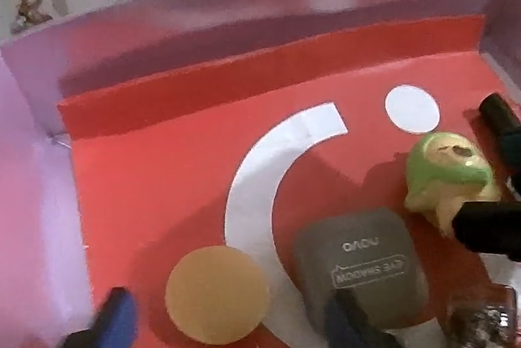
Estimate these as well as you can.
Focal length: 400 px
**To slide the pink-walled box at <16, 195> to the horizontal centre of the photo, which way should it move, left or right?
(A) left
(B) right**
B

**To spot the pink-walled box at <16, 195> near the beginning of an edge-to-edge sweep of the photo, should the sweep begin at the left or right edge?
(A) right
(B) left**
B

